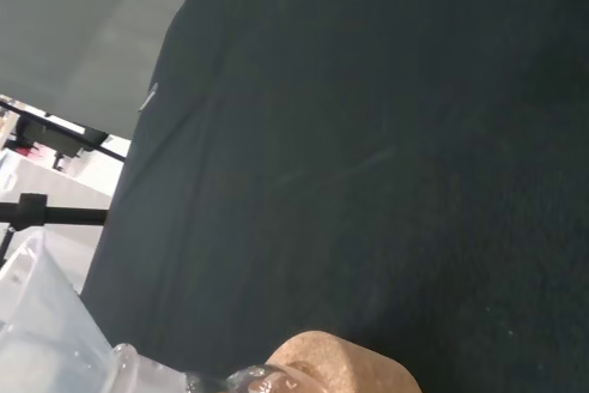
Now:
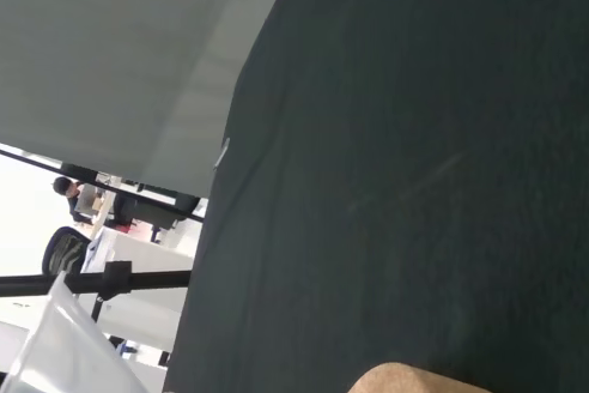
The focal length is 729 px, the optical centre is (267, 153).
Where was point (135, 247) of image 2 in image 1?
[40, 174]
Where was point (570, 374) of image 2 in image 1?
[467, 355]
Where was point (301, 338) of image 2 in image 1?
[222, 293]
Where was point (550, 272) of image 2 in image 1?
[460, 268]
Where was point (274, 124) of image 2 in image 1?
[209, 80]
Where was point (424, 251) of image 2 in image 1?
[349, 231]
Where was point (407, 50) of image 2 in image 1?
[351, 39]
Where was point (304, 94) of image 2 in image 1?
[243, 57]
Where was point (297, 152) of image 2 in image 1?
[231, 114]
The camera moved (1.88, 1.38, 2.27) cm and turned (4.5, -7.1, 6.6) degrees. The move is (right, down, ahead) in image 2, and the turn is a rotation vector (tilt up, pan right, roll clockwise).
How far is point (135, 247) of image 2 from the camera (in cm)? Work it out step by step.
Same point in image 1: (40, 174)
Lens distortion: small
With the camera's turn undone = (40, 174) rotated by (-4.5, 7.1, -6.6) degrees = (142, 250)
Disparity in x = 142 - 135 = 7 px, too small to triangulate
Estimated depth ≈ 262.2 cm
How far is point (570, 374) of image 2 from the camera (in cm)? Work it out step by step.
Same point in image 1: (467, 355)
Lens distortion: small
With the camera's turn undone = (467, 355) rotated by (-4.5, 7.1, -6.6) degrees = (602, 397)
Disparity in x = 602 - 570 = 32 px
Pixels from centre = 602 - 267 = 335 px
Depth = (focal length · move right - pixels from centre · move ahead) / disparity = (729 · 1.88 - 335 · 2.27) / 32 = (1370.52 - 760.45) / 32 = 610.07 / 32 = 19.1 cm
